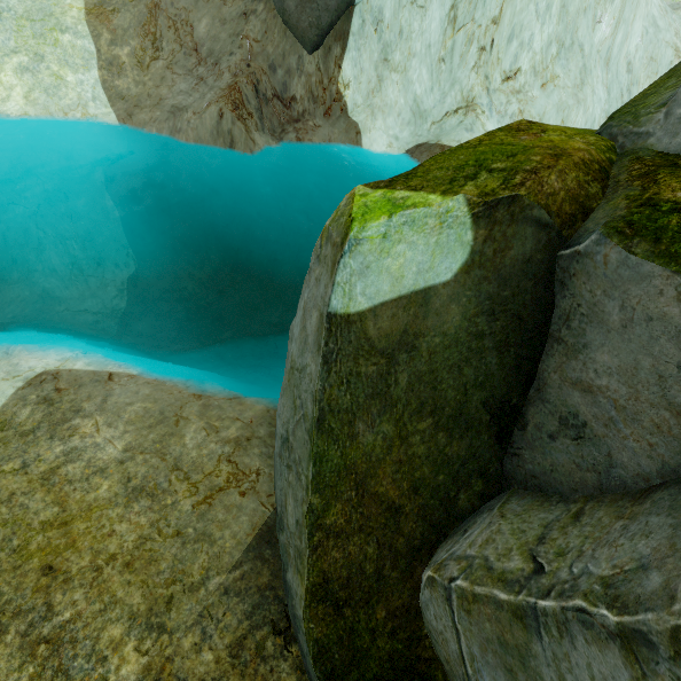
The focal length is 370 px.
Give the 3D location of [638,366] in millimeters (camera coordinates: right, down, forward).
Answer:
(2296, 196, 2862)

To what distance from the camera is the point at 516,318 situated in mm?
3792

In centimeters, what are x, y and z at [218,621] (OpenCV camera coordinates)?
(-178, 408, 539)

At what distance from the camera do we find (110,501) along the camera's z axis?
6152 millimetres

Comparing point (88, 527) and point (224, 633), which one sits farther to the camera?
point (88, 527)

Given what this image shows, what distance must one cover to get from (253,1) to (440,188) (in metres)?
17.5

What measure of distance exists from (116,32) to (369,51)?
36.2 ft

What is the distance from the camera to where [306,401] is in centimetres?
507

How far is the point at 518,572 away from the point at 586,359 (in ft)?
6.09

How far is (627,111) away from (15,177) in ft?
63.9

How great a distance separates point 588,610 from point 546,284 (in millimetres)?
2612

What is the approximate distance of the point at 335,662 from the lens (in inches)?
186

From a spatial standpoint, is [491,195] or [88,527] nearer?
[491,195]

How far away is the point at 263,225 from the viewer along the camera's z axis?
16.5 meters

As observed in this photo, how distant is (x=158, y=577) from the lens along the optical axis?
221 inches

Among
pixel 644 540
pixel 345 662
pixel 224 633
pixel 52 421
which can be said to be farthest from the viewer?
pixel 52 421

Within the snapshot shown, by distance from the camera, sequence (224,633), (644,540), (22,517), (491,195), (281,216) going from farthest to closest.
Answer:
(281,216) > (22,517) > (224,633) > (491,195) > (644,540)

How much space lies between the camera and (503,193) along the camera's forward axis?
351 cm

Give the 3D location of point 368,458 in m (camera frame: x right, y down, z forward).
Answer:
(0.34, 1.45, 4.58)

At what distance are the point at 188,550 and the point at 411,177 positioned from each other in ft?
21.1

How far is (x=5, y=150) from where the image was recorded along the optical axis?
46.9ft

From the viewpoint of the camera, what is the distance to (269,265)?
16933 mm

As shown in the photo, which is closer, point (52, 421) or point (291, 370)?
point (291, 370)
